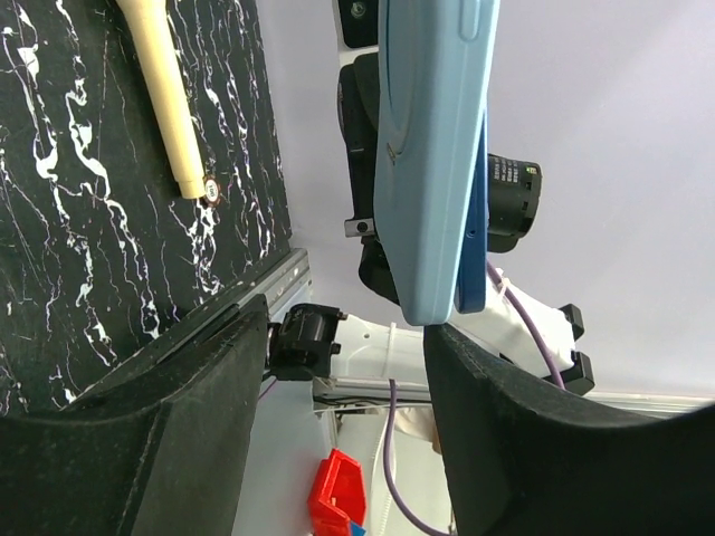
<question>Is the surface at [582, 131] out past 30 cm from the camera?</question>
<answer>Yes.</answer>
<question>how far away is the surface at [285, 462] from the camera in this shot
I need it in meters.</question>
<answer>0.735 m.</answer>
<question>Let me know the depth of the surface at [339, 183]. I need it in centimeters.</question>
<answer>75.3 cm.</answer>
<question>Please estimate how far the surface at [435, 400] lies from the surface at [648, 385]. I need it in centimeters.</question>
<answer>81.4 cm.</answer>
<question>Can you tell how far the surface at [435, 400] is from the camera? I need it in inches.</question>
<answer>5.1 in.</answer>
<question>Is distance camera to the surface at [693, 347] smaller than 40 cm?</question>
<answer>No.</answer>
